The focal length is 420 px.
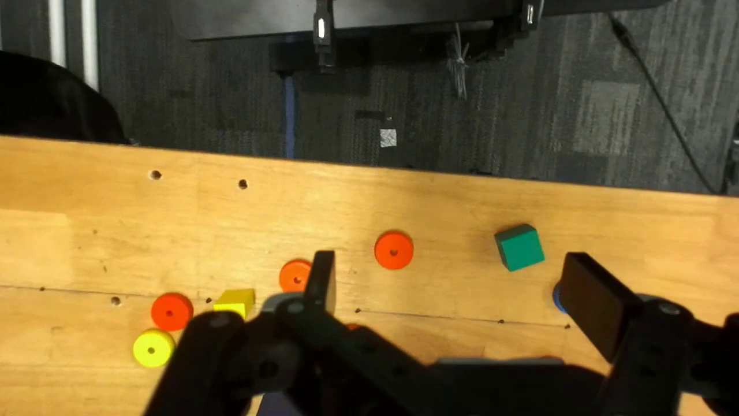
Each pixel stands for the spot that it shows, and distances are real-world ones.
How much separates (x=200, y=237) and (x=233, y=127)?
962 millimetres

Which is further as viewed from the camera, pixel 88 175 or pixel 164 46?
pixel 164 46

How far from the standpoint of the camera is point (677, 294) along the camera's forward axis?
42.2cm

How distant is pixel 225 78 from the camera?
1.257 meters

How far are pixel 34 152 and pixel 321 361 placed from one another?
0.424 metres

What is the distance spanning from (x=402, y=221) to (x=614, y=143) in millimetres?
1177

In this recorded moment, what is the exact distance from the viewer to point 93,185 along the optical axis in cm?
39.3

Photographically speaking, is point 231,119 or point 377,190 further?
point 231,119

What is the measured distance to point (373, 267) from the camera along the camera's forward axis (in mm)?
412

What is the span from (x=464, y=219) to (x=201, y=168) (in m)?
0.252

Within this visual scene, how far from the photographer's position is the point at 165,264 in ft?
1.338

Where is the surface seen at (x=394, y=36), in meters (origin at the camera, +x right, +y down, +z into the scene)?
(0.069, -0.508, 1.232)

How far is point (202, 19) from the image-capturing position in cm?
50.0

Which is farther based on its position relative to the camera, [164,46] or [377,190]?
[164,46]

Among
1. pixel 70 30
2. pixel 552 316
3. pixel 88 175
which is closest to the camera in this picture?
pixel 88 175

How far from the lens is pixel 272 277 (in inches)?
16.22

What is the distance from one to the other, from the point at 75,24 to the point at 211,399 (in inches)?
59.18

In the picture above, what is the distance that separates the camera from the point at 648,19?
1.244 m

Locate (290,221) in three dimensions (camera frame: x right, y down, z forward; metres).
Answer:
(-0.076, 0.010, 0.402)

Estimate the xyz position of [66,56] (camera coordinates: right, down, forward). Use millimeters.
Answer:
(-881, -447, 1228)

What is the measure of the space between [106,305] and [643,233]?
1.733 feet

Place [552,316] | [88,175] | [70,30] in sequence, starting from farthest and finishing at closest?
[70,30], [552,316], [88,175]

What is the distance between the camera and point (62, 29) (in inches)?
47.52
